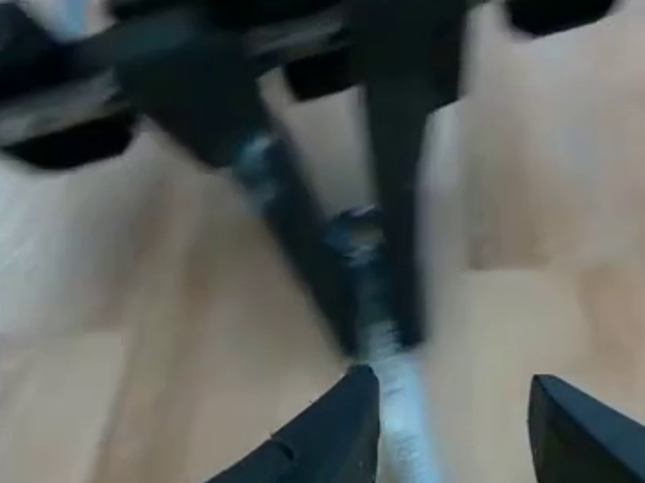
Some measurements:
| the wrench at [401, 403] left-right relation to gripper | Left |
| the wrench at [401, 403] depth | 13.9 cm |
